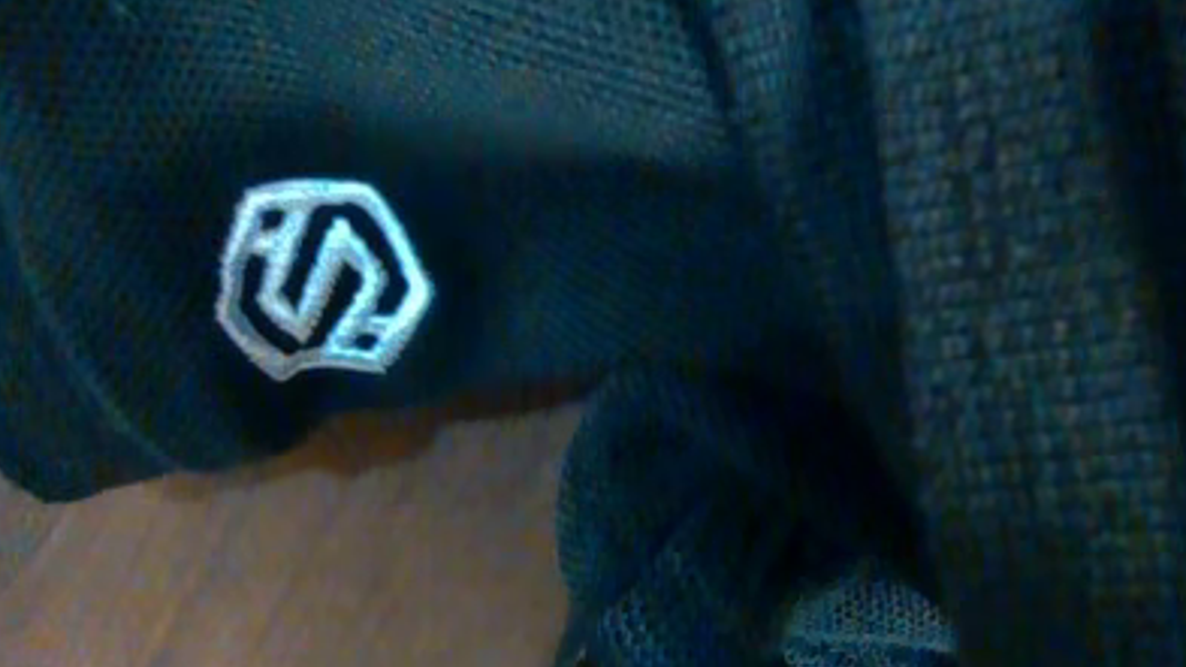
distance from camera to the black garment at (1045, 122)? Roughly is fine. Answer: approximately 6 centimetres
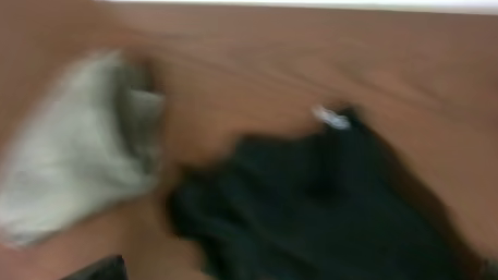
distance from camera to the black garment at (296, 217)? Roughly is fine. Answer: approximately 40 centimetres
